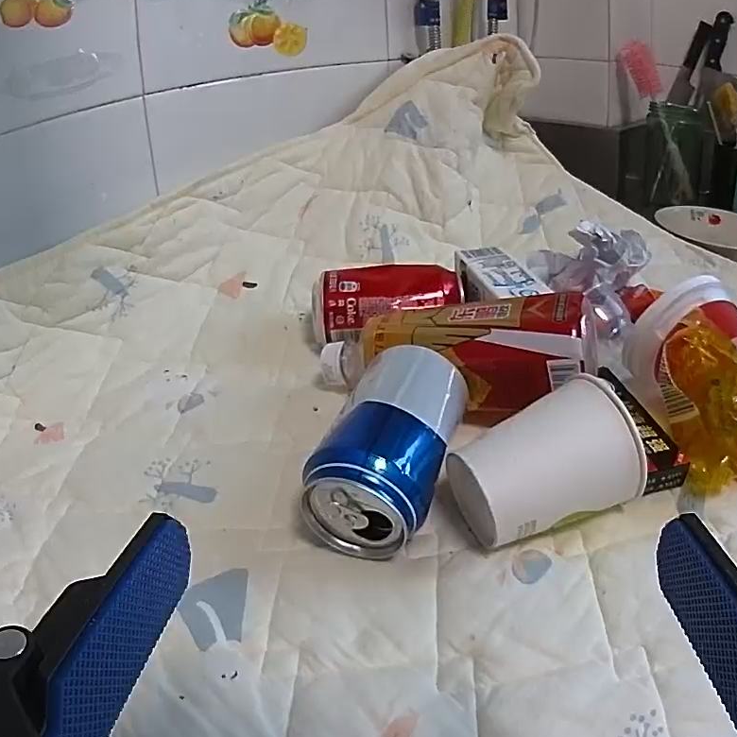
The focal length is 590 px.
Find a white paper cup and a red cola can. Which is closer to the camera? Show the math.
White paper cup: pixel (552, 464), depth ≈ 26.9 cm
Red cola can: pixel (386, 294), depth ≈ 43.2 cm
Depths: 26.9 < 43.2
Answer: white paper cup
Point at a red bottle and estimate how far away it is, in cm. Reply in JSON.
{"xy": [476, 341], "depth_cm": 33.8}
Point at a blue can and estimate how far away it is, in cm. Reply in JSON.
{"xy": [386, 450], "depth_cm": 26.7}
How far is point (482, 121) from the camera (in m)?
0.618
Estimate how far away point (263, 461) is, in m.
0.349
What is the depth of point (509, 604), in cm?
25.4
